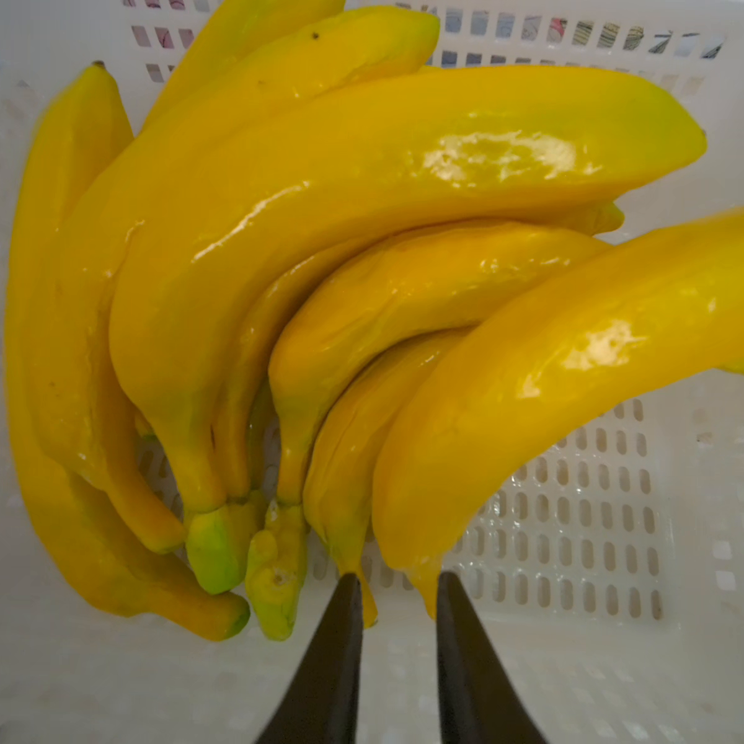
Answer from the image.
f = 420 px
How much further along its pointing direction must the tool tip go to reach the level of the banana near <711, 290>?
3.5 centimeters.
Estimate how much forward motion is left before the fingertips come level with the white basket near <731, 571>.
4.8 centimeters.
Looking at the gripper, is the banana near <711, 290> off to its left or its right?
Right.
For the next grasp on the white basket near <731, 571>, shift left or shift right?
Right.
